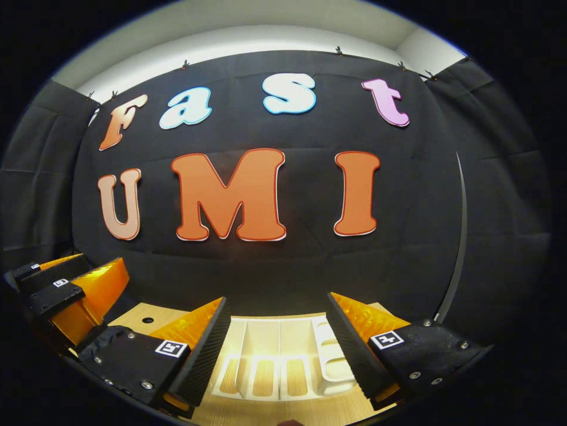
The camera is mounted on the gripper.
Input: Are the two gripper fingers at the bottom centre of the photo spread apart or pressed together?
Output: The two gripper fingers are spread apart.
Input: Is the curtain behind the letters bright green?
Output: No, the curtain behind the letters is black.
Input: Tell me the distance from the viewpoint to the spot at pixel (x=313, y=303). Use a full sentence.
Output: The spot at pixel (x=313, y=303) appears at a camera distance of 62.5 cm.
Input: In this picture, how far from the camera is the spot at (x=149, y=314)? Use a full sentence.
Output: From the viewpoint of this photo, the spot at (x=149, y=314) is 54.6 cm away.
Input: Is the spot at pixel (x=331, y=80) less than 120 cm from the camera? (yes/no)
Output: yes
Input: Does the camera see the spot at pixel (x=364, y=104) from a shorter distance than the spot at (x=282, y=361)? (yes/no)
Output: no
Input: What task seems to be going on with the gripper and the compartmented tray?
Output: The gripper seems to be held over the tray, perhaps ready to pick something up or put something down, though no object is in its grasp.
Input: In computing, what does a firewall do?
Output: A firewall monitors network traffic and blocks connections that its rules don't allow.
